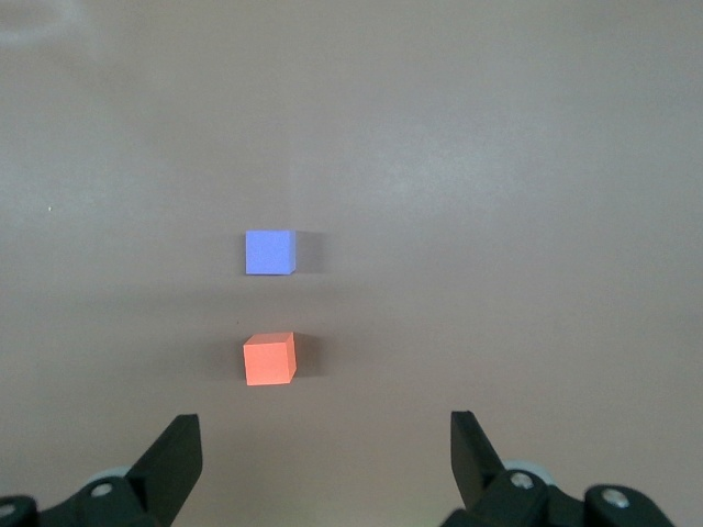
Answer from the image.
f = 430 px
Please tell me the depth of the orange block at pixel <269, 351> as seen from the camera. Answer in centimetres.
Around 60.1 cm.
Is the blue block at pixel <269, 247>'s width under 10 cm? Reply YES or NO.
YES.
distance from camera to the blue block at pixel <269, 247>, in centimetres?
Around 58.8 cm.
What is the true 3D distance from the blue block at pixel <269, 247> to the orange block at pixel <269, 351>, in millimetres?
Around 147 mm.
